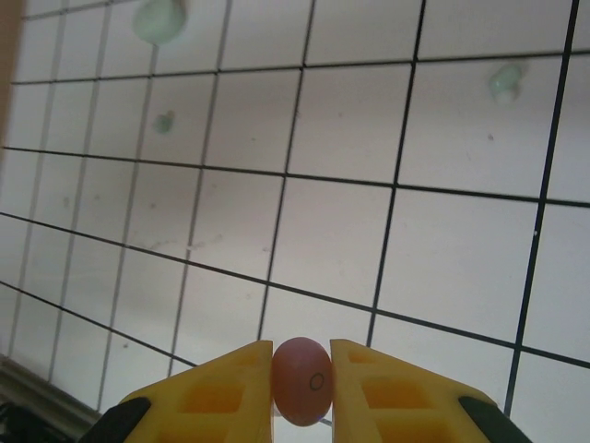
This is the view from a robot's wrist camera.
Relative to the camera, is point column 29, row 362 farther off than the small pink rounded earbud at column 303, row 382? Yes
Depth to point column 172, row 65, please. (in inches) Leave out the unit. 16.1
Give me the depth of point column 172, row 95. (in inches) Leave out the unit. 15.9
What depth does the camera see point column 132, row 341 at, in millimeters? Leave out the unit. 407
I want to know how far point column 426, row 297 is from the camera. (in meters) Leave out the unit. 0.272
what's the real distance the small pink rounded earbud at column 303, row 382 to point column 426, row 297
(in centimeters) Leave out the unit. 21.4
